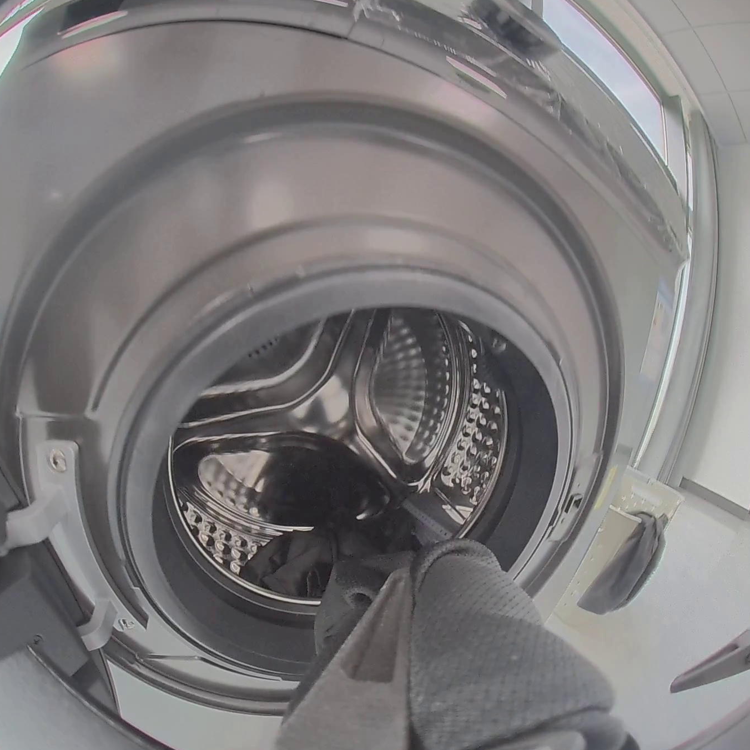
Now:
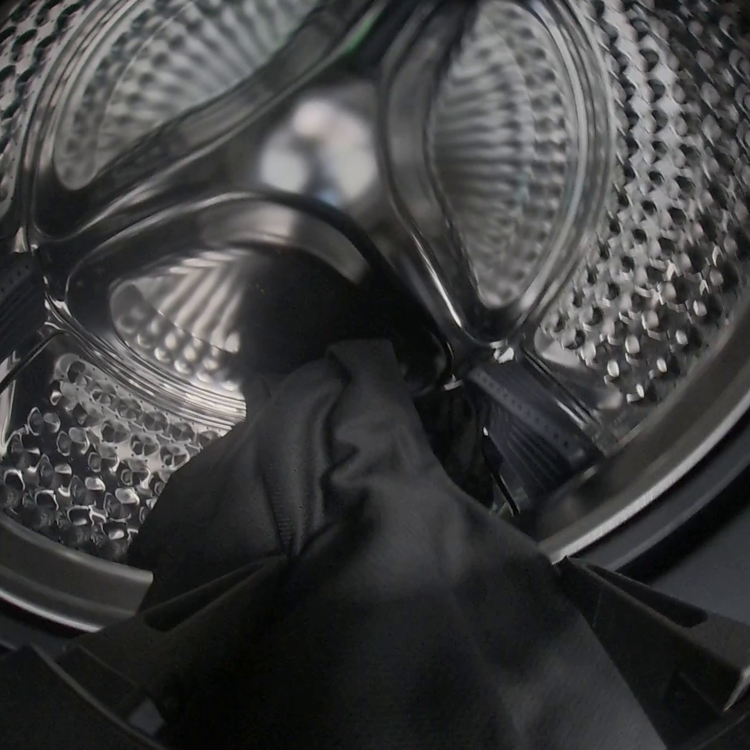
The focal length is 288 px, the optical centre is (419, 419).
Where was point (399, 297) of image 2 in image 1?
[359, 466]
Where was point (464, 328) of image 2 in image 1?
[397, 477]
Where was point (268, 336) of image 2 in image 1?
[290, 488]
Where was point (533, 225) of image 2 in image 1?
[428, 417]
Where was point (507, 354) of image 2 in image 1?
[425, 486]
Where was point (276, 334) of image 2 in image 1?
[294, 487]
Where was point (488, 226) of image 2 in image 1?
[403, 425]
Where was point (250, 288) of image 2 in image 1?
[284, 465]
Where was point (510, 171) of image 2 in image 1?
[412, 396]
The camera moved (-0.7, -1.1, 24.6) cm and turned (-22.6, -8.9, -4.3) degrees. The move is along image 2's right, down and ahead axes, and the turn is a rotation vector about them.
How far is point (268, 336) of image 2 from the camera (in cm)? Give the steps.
Match in image 1: (290, 488)
Lens distortion: too large to triangulate
Depth by eye ≈ 23.6 cm
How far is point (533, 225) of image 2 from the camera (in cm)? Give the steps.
Match in image 1: (428, 417)
Lens distortion: too large to triangulate
Depth by eye ≈ 23.9 cm
